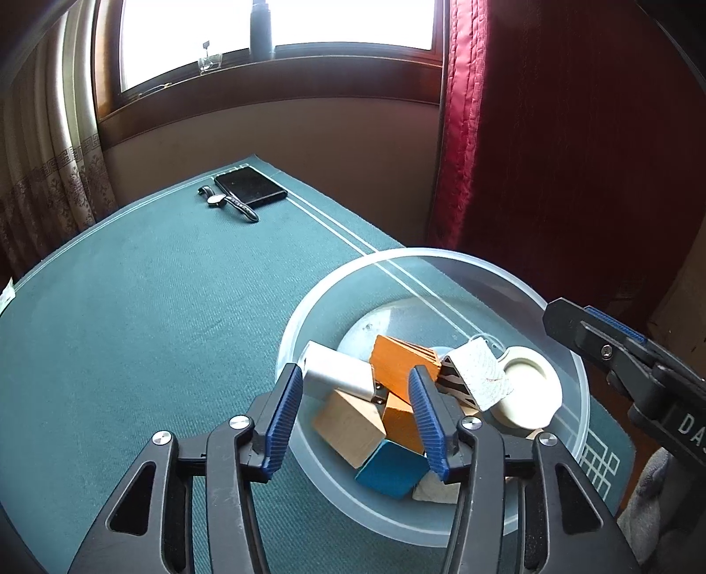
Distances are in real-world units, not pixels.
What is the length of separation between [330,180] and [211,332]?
1.919ft

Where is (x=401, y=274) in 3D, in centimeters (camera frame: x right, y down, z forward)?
(4.7, -2.2, 25.8)

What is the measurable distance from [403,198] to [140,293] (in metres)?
0.67

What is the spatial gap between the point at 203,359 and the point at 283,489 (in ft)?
0.38

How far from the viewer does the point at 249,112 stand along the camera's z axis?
0.52 metres

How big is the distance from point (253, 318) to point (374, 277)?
11.0 cm

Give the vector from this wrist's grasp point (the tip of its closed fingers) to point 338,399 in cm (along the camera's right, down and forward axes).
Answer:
(-0.7, 1.9, 0.6)

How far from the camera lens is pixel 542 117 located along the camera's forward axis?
11.96 inches

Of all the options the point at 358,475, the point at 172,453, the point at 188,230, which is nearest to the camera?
the point at 172,453

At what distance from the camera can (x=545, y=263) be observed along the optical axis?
490 mm

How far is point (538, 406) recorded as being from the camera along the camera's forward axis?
143 mm

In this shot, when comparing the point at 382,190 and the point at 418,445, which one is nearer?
the point at 418,445

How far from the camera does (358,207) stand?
0.73 meters

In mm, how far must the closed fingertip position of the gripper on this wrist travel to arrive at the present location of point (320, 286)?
82

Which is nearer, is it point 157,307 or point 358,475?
point 358,475

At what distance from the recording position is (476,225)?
0.48 m

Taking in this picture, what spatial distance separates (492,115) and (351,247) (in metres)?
0.35

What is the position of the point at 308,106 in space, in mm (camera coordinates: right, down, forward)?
(-107, -462, 530)

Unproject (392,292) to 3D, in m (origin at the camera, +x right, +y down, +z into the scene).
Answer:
(0.036, -0.005, 0.243)

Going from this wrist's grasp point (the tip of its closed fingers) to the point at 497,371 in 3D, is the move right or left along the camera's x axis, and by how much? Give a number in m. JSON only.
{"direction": "right", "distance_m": 0.088}

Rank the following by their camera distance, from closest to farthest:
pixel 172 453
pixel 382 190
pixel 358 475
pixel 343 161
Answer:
1. pixel 172 453
2. pixel 358 475
3. pixel 343 161
4. pixel 382 190

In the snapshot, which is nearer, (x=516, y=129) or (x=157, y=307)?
(x=157, y=307)

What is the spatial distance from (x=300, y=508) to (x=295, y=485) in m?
0.01

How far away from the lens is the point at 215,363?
183mm

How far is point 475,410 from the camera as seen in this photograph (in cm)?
13.2

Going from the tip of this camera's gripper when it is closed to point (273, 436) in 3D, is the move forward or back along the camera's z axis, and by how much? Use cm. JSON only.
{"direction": "back", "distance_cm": 5.6}

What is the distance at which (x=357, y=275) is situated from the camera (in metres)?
0.22
